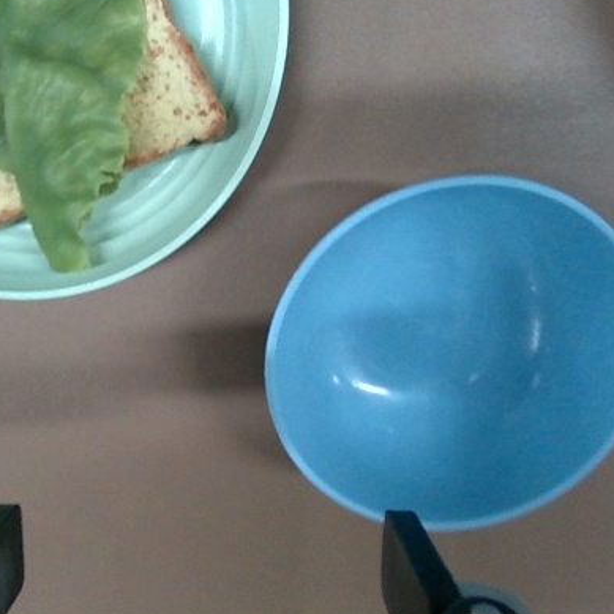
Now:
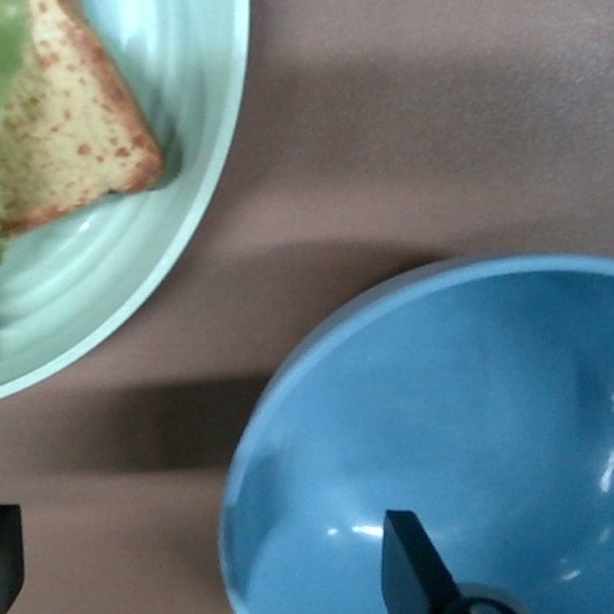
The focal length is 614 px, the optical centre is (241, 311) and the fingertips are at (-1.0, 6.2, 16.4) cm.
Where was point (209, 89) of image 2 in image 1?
[259, 70]
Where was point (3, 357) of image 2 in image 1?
[110, 259]
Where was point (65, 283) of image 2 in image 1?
[154, 208]
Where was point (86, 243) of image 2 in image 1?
[169, 181]
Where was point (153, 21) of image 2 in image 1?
[222, 27]
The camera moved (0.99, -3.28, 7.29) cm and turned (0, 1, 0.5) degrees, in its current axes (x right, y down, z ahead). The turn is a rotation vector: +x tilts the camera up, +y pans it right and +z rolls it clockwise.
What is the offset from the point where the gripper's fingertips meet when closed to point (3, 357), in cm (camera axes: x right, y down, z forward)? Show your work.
Same point in image 1: (110, 259)
Lens distortion: small
Without the rotation = (110, 259) rotated by (0, -1, -0.5) degrees = (98, 260)
Disparity in y = 260 − 357 = -97 px
Pixels from centre = 260 − 311 = -51 px
Depth = (focal length × move down − pixels from centre × move ahead) / disparity = (614 × (-3.28) − (-51) × 7.29) / (-97) = (-2013.92 − (-371.79)) / (-97) = -1642.13 / (-97) = 16.9 cm
Right of the camera = (x − centre x) × depth / focal length = (3 − 241) × 16.9 / 614 = -6.6 cm
Down from the camera = (y − centre y) × depth / focal length = (357 − 311) × 16.9 / 614 = 1.3 cm
Offset = (right, down, depth) − fingertips = (-6.6, 1.3, 16.9) − (-1.0, 6.2, 16.4) = (-5.6, -4.9, 0.5) cm
Is that point where the fingertips would close? no
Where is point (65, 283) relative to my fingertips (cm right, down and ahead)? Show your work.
Same point in image 1: (154, 208)
Lens distortion: small
Without the rotation = (154, 208) rotated by (0, -1, -0.5) degrees = (142, 209)
Disparity in x = 142 − 65 = 77 px
Pixels from centre = 142 − 241 = -99 px
Depth = (focal length × move right − pixels from centre × move ahead) / disparity = (614 × 0.99 − (-99) × 7.29) / 77 = (607.86 − (-721.71)) / 77 = 1329.57 / 77 = 17.3 cm
Right of the camera = (x − centre x) × depth / focal length = (65 − 241) × 17.3 / 614 = -5.0 cm
Down from the camera = (y − centre y) × depth / focal length = (283 − 311) × 17.3 / 614 = -0.8 cm
Offset = (right, down, depth) − fingertips = (-5.0, -0.8, 17.3) − (-1.0, 6.2, 16.4) = (-4.0, -7.0, 0.9) cm
Is that point where the fingertips would close? no
